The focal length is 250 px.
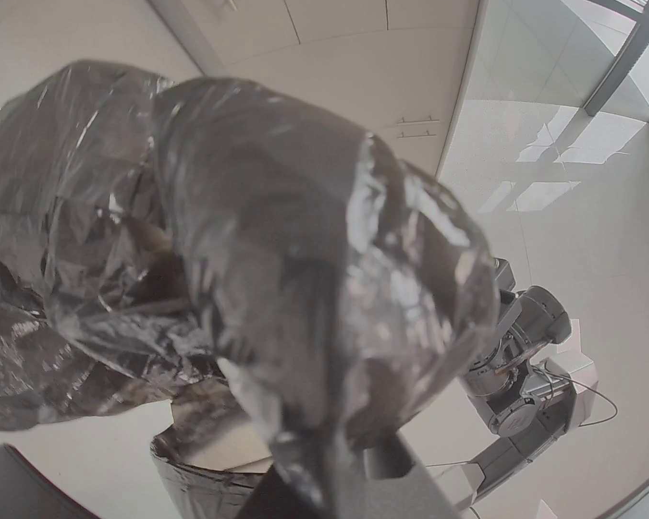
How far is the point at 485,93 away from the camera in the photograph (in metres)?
1.157

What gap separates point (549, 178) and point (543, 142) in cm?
25.9

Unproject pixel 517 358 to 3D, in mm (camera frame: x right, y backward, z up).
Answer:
(157, -162, -83)

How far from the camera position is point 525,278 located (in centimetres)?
93.4

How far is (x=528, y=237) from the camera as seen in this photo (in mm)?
968

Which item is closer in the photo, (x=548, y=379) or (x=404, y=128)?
(x=548, y=379)

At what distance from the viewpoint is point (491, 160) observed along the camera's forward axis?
3.606 feet

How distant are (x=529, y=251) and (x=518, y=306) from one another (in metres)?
1.175

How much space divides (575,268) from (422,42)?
3.997ft

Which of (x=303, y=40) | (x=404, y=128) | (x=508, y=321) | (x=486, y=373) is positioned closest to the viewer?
(x=508, y=321)

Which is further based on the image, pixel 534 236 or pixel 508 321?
pixel 534 236

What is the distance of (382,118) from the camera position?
76.6 cm

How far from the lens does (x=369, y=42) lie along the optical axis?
49.6 cm

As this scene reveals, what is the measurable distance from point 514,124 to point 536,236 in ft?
2.352

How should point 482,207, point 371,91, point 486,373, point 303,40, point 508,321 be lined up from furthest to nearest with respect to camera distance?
point 482,207, point 371,91, point 303,40, point 486,373, point 508,321

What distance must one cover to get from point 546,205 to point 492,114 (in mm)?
640

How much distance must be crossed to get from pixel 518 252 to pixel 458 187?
435 mm

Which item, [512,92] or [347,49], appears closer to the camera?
[347,49]

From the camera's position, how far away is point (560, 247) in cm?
91.2

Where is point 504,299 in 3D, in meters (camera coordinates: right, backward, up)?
(0.119, -0.140, -0.027)

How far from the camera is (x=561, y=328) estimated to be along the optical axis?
0.163 m

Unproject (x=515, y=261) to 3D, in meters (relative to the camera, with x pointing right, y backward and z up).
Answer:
(0.883, -0.966, -0.012)

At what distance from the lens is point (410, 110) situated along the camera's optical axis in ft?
2.363
